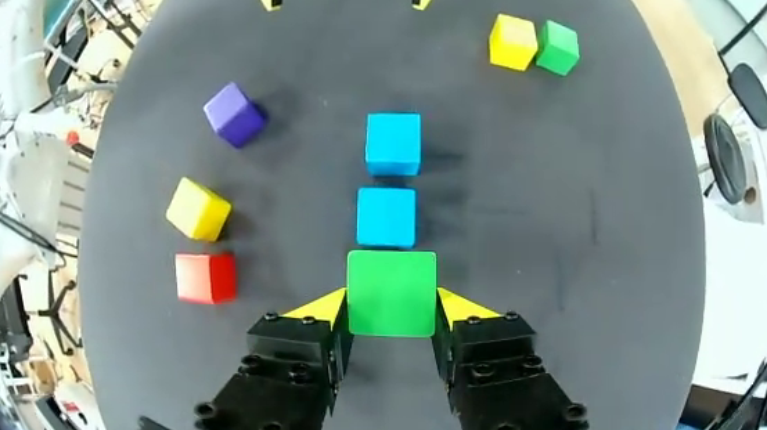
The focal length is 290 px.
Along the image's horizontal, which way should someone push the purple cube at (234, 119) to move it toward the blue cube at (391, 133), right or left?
Right
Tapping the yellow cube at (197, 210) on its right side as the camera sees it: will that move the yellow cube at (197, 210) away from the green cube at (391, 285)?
Yes
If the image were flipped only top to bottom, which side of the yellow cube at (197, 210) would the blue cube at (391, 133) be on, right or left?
Right
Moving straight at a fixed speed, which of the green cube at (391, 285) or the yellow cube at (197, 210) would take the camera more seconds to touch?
The yellow cube
